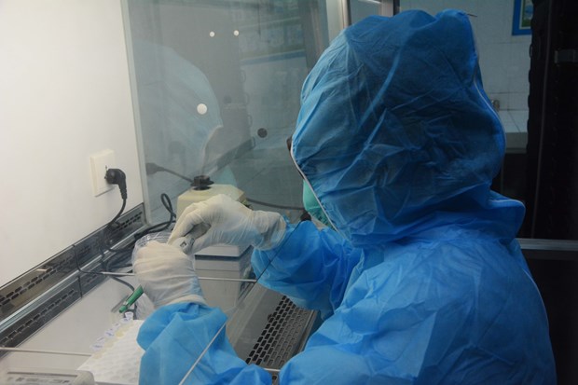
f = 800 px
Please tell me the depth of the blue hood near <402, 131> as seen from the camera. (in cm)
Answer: 111.6 centimetres.
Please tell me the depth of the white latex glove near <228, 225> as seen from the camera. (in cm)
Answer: 131.0 centimetres.
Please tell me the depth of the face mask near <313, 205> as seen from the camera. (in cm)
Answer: 130.1 centimetres.
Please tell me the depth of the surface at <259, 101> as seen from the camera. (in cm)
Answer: 181.2 centimetres.
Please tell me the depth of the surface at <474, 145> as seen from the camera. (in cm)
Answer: 114.9 centimetres.
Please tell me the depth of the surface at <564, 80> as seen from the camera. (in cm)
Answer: 180.4 centimetres.
